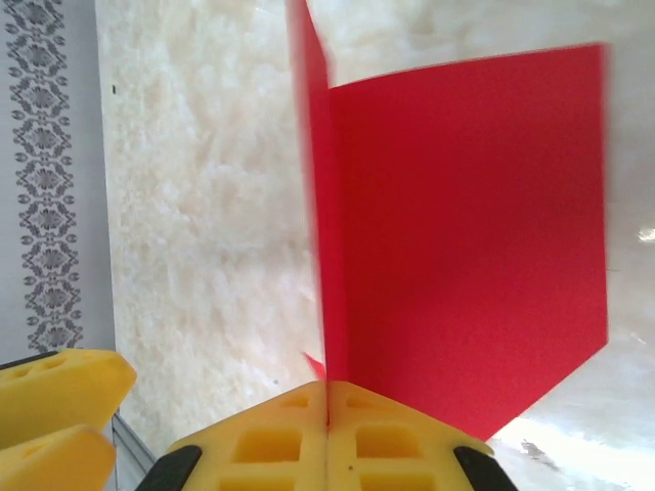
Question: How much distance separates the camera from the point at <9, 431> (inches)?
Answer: 5.6 in.

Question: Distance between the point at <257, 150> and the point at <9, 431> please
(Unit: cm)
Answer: 20.5 cm.

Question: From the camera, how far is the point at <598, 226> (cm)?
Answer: 13.4 cm.

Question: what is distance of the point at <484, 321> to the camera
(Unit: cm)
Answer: 15.2 cm.

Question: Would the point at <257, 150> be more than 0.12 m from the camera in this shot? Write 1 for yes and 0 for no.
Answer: 1

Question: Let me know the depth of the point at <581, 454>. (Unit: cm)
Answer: 14.3 cm.

